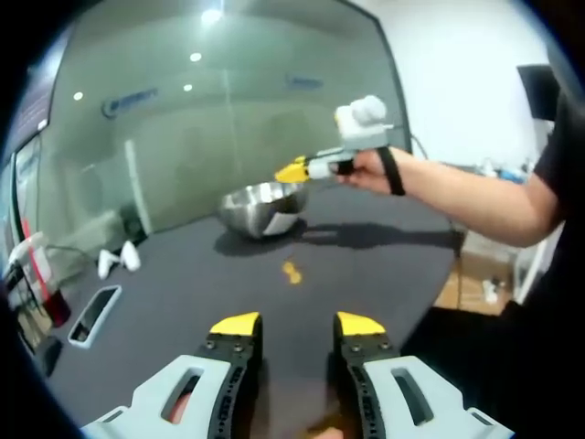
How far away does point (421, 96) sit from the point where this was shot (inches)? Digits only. 41.9
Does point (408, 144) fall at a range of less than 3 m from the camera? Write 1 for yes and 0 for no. 1
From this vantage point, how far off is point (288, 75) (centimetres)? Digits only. 74.0
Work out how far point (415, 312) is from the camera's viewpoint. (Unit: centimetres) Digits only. 15.3
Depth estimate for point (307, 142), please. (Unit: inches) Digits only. 34.7
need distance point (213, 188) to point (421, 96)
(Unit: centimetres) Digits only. 161.5
